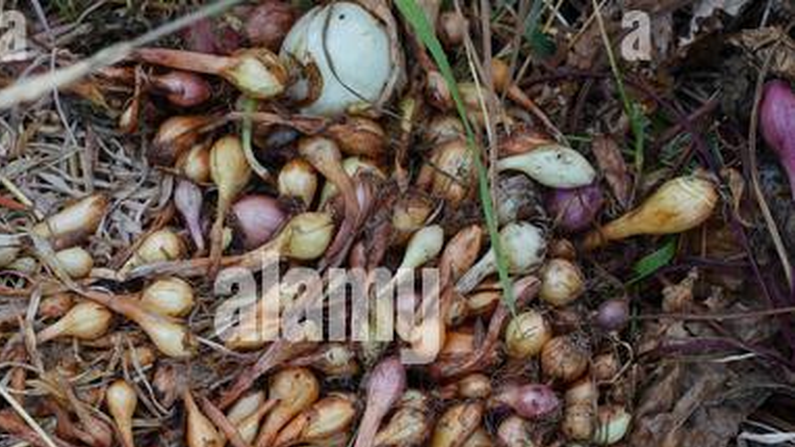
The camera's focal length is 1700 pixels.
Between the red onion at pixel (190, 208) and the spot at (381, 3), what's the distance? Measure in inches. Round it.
7
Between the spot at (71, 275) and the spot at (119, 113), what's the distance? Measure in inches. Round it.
4
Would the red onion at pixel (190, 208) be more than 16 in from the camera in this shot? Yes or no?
yes
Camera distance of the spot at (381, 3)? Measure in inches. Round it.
39
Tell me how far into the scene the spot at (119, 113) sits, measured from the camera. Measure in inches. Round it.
40
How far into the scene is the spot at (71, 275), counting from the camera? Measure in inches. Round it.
39
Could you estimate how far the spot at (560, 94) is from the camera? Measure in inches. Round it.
41
